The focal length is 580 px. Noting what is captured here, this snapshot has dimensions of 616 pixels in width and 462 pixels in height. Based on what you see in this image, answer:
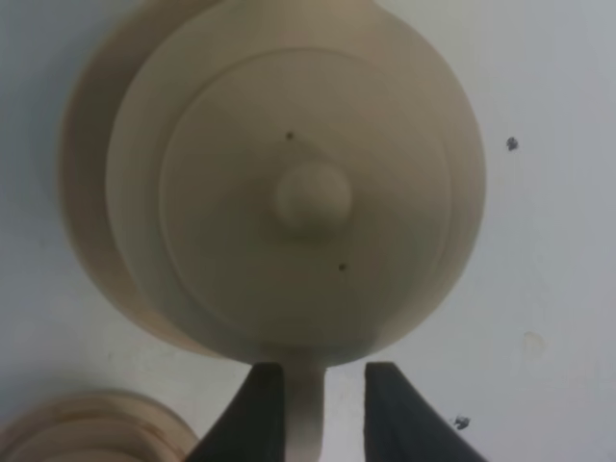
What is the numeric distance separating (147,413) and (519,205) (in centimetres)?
13.8

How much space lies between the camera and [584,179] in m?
0.20

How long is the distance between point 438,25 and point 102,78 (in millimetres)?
102

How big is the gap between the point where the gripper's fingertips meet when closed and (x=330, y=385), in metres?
0.07

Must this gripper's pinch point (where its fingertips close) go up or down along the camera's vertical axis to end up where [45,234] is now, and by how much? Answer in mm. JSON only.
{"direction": "up", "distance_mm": 30}

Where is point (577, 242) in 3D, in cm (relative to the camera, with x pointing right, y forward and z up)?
(9.2, 20.3, -0.2)

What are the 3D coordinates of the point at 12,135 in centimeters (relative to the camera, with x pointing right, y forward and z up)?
(-8.4, 16.6, 2.8)

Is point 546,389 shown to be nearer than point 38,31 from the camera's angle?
No

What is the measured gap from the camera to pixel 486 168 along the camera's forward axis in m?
0.19

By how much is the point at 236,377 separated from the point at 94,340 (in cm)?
8.6

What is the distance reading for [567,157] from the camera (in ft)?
0.65

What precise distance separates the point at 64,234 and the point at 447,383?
0.13 m

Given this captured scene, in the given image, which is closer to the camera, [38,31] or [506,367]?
[38,31]

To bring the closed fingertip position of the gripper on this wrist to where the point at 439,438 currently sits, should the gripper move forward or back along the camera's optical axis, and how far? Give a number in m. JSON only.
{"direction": "back", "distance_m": 0.033}

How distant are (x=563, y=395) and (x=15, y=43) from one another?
8.26 inches

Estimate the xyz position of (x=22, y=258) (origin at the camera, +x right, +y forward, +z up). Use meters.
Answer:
(-0.084, 0.171, -0.007)

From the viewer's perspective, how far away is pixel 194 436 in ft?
0.29

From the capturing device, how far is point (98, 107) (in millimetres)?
166

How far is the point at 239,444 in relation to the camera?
0.307 ft

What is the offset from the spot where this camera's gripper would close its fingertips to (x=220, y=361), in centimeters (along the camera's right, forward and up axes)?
(-3.3, 6.2, -1.0)

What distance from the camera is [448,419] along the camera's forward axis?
9.4 centimetres

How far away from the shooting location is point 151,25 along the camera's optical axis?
0.546ft

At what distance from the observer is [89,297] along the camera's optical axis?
0.18 m

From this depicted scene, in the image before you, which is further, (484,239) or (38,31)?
(484,239)

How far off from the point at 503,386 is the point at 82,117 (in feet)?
0.53
